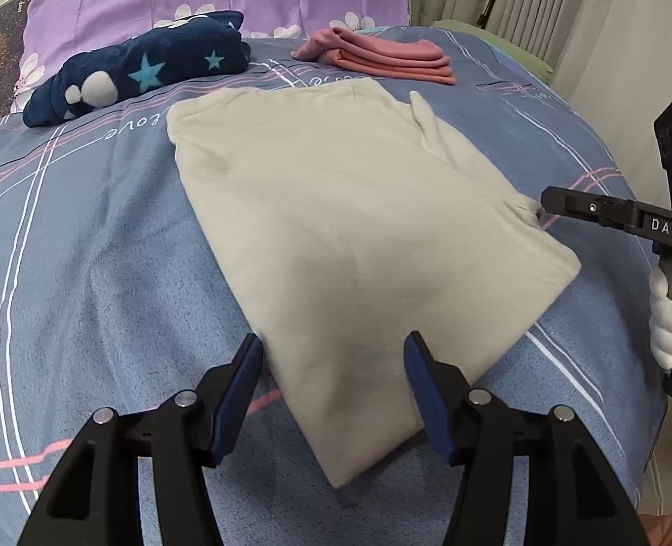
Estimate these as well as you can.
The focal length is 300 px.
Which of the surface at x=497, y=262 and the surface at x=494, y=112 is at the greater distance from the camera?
the surface at x=494, y=112
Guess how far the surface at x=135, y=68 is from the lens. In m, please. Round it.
about 0.26 m
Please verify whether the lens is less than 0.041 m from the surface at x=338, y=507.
no
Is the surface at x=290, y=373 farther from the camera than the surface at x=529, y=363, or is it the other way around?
the surface at x=529, y=363
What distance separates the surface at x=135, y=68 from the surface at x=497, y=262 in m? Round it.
about 0.45 m
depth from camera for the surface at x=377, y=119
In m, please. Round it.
about 0.25 m
